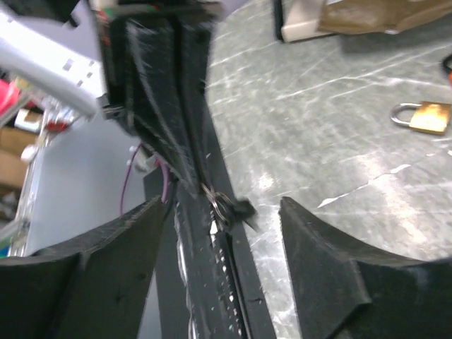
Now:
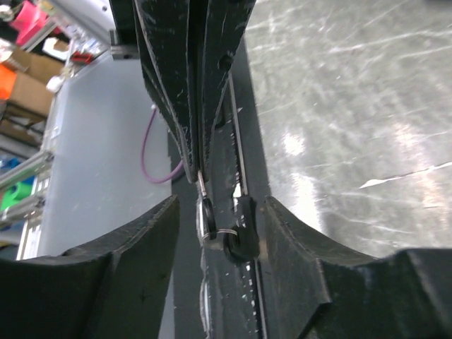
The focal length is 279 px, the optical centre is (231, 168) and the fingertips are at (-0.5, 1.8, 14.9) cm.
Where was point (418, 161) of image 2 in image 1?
[359, 178]
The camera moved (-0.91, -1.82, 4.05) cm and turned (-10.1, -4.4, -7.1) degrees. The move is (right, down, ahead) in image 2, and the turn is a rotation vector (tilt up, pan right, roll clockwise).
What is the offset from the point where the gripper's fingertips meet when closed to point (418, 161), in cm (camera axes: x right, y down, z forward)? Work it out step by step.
Same point in image 1: (359, 178)
Lens distortion: small
Corrected for the turn = (359, 178) rotated by (10.1, 4.4, 7.1) degrees = (387, 146)
Shift in x = 387 - 418 = -31 px
Pixels from centre = 387 - 231 = 156 px
Depth = (focal length * move right - pixels from centre * move ahead) / shift = (279 * (-0.91) - 156 * 4.05) / (-31) = (-253.89 - 631.8) / (-31) = -885.69 / (-31) = 28.6 cm
Right of the camera ≈ 19.5 cm
Down from the camera ≈ -0.7 cm
Offset = (right, down, depth) - fingertips = (19.5, -0.7, 28.6) - (-0.5, 1.8, 14.9) = (20.0, -2.5, 13.7) cm
Would closing now pinch that exact spot? no
